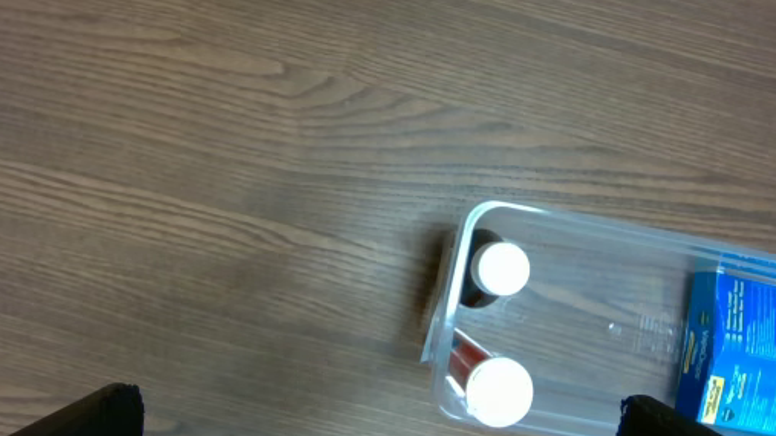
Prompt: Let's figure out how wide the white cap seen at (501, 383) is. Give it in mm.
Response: Roughly 33 mm

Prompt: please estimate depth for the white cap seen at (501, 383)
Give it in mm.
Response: Roughly 246 mm

